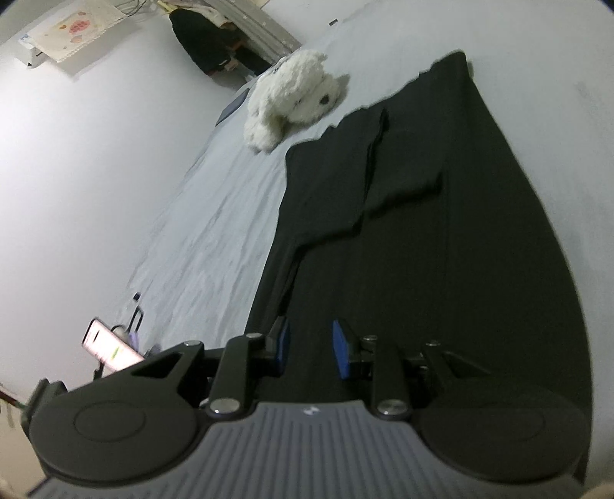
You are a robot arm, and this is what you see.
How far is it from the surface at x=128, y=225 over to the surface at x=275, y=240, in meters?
around 1.53 meters
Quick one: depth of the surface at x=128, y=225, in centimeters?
around 145 centimeters
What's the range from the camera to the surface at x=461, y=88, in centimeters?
around 23 centimeters
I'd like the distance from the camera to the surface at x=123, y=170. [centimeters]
around 144 centimeters
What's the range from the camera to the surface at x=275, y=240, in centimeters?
around 32 centimeters
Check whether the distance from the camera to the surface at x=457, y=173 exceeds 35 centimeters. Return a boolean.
false
